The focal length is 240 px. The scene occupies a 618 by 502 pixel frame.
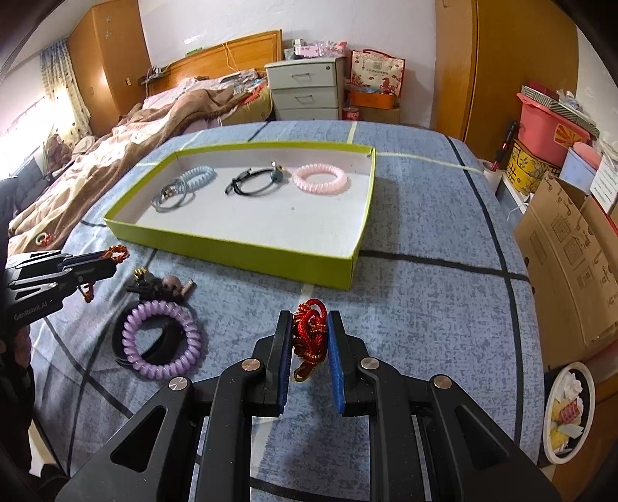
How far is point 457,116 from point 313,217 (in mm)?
1044

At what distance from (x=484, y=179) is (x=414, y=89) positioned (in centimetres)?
156.5

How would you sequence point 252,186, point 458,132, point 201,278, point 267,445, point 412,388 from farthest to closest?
1. point 458,132
2. point 252,186
3. point 201,278
4. point 267,445
5. point 412,388

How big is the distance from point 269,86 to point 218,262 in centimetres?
135.8

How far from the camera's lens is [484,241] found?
165 millimetres

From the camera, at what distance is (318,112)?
118.6cm

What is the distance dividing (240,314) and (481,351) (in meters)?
0.160

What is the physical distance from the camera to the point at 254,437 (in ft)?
0.324

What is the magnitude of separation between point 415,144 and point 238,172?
0.792ft

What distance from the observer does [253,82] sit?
1.218m

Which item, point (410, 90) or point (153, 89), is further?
point (153, 89)

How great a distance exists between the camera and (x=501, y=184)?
728 mm

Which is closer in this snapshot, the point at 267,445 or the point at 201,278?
the point at 267,445

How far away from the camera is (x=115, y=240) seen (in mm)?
218

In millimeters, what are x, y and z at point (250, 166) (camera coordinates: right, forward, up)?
(-69, 271, 114)

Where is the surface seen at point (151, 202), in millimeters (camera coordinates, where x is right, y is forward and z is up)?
(-202, 255, 74)

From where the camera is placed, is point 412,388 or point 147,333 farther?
point 147,333

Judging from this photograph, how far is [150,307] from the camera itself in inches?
4.99

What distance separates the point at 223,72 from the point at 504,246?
2.050 meters

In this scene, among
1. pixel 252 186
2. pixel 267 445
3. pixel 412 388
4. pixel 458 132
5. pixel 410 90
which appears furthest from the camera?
pixel 410 90

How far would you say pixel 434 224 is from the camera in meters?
0.183

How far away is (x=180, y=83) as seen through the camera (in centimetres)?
145.6

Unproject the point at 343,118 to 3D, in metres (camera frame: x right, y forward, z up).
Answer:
(0.223, 1.288, 0.878)
